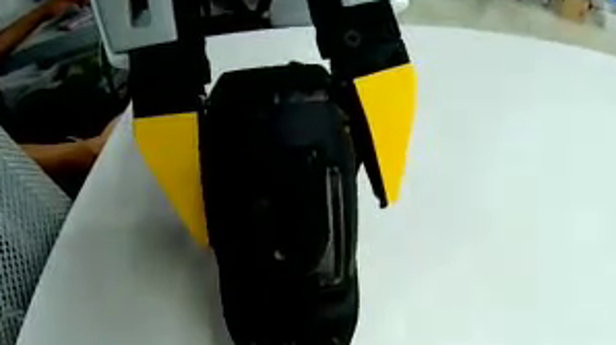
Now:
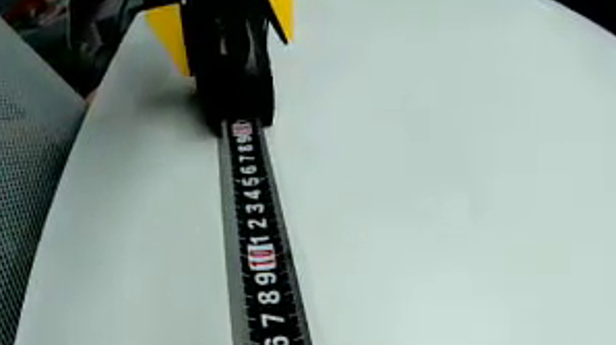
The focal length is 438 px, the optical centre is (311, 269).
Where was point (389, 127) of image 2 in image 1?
out of view
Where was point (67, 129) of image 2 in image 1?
[32, 243]
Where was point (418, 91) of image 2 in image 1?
[552, 305]
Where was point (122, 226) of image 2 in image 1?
out of view
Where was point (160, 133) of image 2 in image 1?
[147, 322]
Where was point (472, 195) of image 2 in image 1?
out of view
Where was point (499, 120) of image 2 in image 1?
out of view
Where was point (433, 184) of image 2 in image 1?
out of view
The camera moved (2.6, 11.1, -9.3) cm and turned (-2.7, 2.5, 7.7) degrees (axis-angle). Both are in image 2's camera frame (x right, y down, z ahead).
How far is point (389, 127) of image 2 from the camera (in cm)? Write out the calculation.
Match in image 1: out of view, so can't triangulate
Depth by eye ≈ 24.1 cm
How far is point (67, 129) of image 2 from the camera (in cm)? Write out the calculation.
Match in image 1: (32, 243)
Lens distortion: too large to triangulate
Depth by eye ≈ 30.1 cm
